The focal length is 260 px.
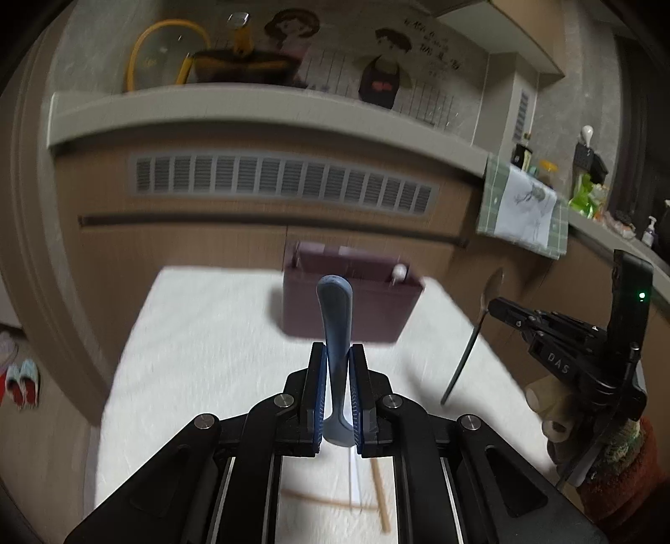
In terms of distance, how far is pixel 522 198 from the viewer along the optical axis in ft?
1.686

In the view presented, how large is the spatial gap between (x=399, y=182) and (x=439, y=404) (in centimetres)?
38.7

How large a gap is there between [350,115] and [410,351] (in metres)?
0.383

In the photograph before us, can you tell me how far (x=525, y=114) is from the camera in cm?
76.0

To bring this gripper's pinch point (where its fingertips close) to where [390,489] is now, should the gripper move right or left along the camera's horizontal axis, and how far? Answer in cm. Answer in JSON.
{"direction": "right", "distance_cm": 5.5}

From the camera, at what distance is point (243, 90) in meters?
0.279

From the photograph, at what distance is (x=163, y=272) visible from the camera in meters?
0.404

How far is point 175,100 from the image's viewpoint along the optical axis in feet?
0.829

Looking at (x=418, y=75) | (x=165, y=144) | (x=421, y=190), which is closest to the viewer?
(x=165, y=144)

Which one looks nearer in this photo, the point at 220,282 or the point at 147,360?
the point at 147,360

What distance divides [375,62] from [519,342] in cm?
122.7

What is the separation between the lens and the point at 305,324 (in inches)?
13.47

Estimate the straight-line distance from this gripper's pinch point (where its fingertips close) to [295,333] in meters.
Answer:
0.229

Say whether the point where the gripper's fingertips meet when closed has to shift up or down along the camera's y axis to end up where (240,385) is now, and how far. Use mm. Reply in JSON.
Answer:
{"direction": "down", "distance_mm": 85}

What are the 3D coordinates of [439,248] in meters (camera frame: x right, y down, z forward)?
(0.242, -0.081, 0.569)

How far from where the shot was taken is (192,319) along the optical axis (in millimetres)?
334

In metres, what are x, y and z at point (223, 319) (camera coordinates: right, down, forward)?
(-0.166, 0.053, 0.352)

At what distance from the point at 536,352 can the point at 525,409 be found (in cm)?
25.3

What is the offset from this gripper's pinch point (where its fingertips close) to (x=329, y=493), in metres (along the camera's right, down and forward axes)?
(-0.006, 0.165, 0.053)

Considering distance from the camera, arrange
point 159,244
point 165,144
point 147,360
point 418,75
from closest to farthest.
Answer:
point 147,360
point 165,144
point 159,244
point 418,75

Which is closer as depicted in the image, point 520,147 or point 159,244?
point 159,244

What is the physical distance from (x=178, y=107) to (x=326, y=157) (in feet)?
0.855

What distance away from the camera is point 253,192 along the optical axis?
396 millimetres

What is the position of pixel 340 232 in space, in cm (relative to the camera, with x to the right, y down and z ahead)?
(0.8, -9.6, 48.6)

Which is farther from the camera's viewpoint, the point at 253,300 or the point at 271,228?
the point at 271,228

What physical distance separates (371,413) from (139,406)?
28.0cm

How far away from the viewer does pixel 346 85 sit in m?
0.767
